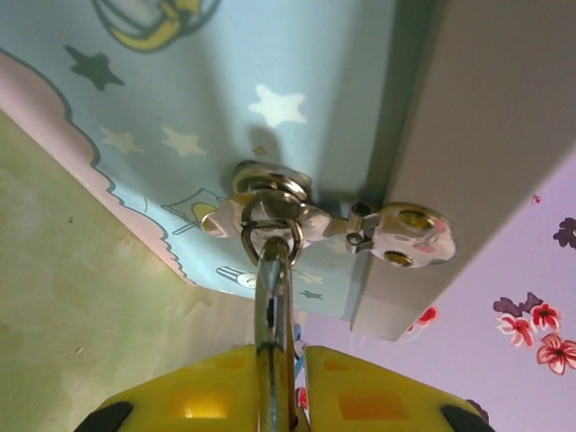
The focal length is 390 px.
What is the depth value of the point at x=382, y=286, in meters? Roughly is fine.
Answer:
0.09
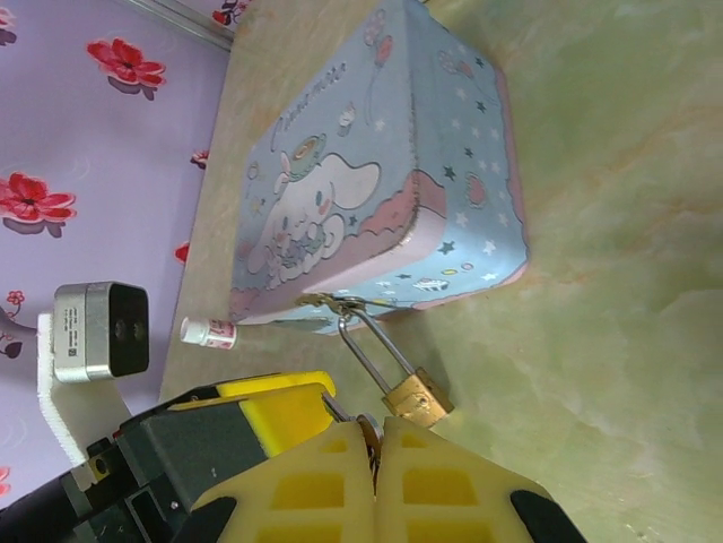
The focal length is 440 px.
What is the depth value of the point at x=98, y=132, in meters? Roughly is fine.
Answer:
0.70
